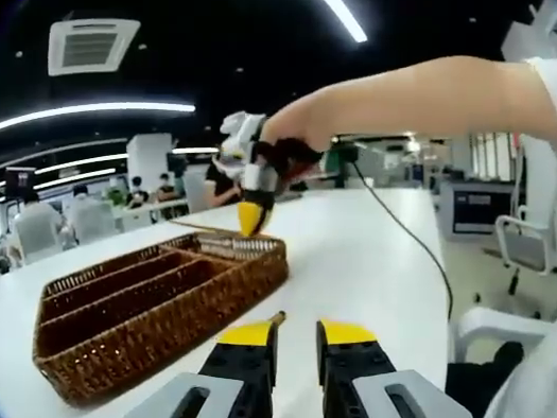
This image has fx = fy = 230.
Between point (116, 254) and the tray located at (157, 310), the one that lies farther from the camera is point (116, 254).
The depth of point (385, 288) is 241 mm.
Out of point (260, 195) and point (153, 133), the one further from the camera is point (153, 133).
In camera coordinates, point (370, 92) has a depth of 221 mm.
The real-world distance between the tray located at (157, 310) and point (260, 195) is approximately 188 mm.
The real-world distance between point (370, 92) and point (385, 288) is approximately 235 mm.
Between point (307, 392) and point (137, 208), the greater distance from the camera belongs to point (137, 208).
